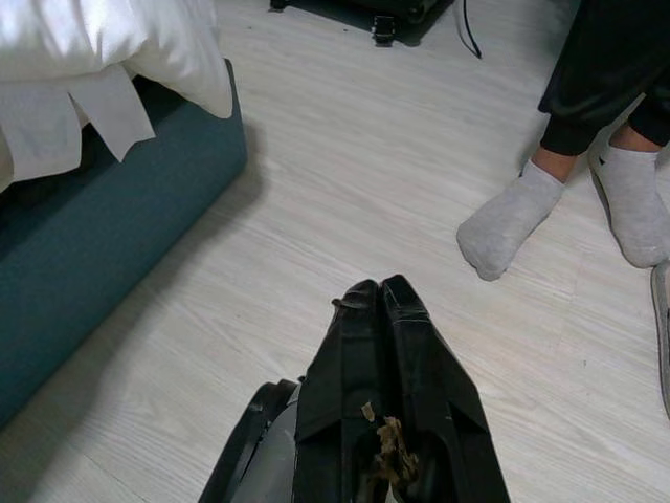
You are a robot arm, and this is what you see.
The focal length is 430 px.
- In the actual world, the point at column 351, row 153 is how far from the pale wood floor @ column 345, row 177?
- about 59 mm
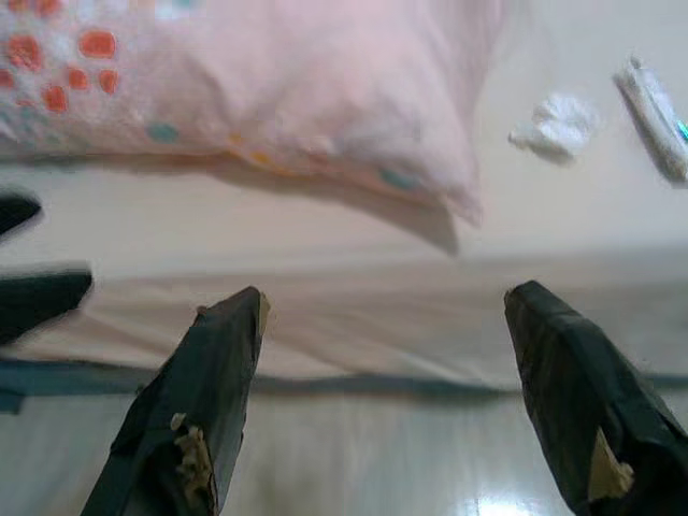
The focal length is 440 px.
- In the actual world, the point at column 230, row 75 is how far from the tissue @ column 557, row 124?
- about 328 mm
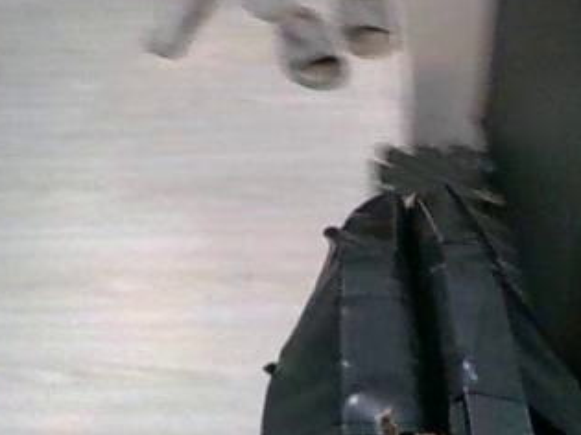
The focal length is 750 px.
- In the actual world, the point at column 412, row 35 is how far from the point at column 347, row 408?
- about 1023 mm
